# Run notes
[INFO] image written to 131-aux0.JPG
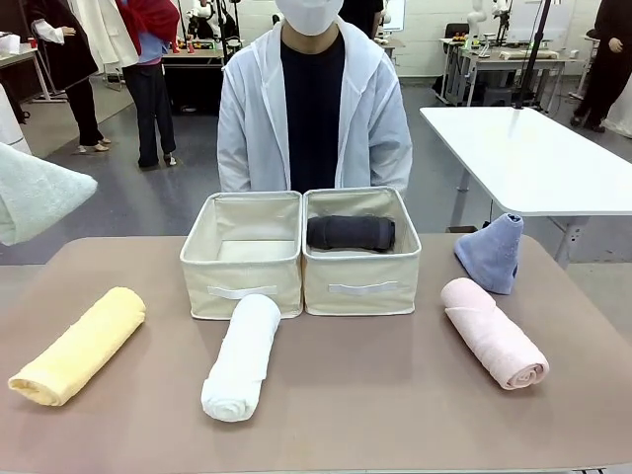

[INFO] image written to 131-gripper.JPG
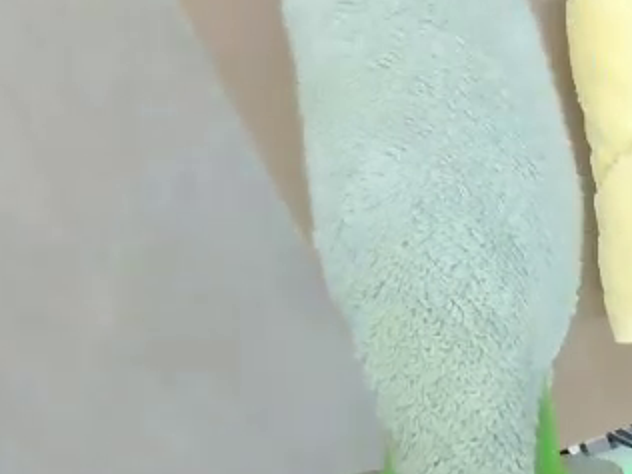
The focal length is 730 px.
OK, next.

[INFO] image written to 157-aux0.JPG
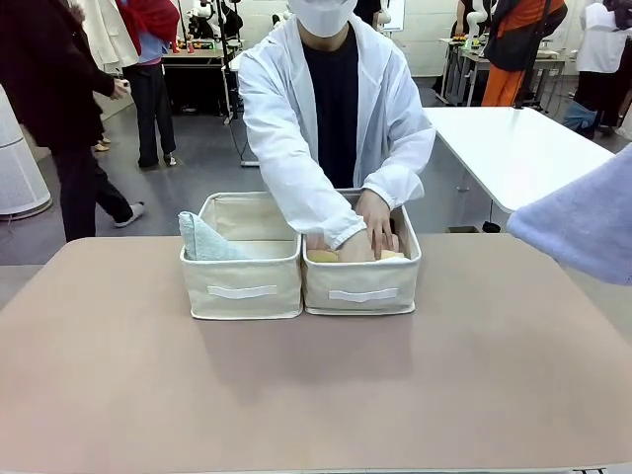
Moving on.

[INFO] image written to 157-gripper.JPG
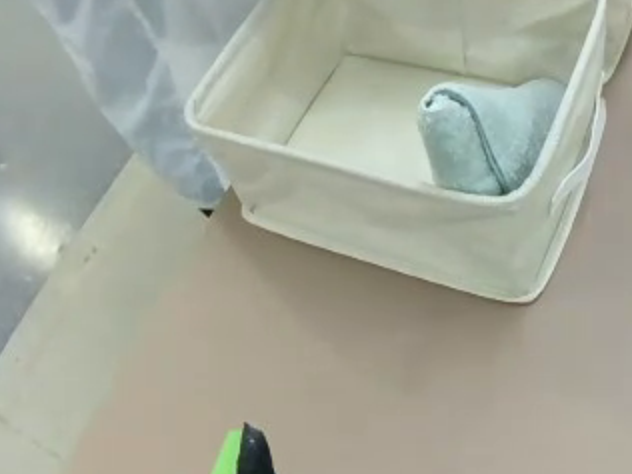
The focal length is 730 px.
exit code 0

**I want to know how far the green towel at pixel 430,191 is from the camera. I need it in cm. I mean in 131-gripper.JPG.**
About 13 centimeters from the camera.

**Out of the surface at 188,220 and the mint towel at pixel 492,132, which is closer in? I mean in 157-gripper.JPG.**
The mint towel at pixel 492,132 is nearer.

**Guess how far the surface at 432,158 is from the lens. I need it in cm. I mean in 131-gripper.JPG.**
It's about 13 centimeters away.

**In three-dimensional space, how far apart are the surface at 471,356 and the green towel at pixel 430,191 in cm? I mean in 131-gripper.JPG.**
3 centimeters or so.

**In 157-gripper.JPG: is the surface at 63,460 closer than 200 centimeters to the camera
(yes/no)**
yes

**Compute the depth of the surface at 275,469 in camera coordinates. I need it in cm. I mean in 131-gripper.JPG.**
Around 170 centimeters.

